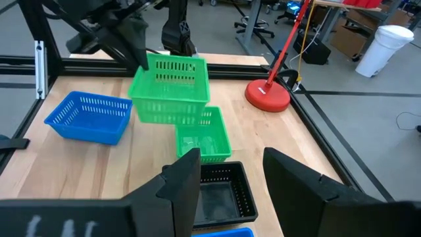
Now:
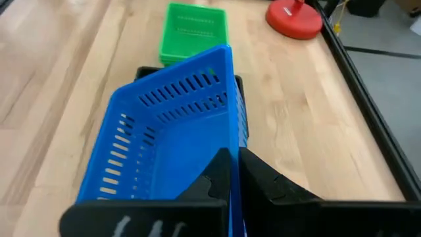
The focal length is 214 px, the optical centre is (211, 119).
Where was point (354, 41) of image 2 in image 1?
[314, 86]
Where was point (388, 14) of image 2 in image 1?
[336, 60]
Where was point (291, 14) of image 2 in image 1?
[265, 93]
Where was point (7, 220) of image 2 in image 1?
out of view
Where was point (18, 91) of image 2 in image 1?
[56, 197]
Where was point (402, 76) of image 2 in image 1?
[359, 111]
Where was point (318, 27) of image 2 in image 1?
[287, 101]
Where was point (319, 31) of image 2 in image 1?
[288, 103]
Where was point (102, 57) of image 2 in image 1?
[122, 153]
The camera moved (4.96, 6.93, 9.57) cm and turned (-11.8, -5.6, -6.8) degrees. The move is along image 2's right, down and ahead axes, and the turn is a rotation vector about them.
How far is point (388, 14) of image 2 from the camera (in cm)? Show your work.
Match in image 1: (336, 60)
Lens distortion: small
Without the rotation = (336, 60) rotated by (11.8, 5.6, 6.8) degrees = (388, 22)
Parallax in y = 22 − 14 = 8 px, too small to triangulate
Depth ≈ 249.2 cm
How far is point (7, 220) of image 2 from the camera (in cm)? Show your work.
Match in image 1: out of view, so can't triangulate
Depth ≈ 23.7 cm
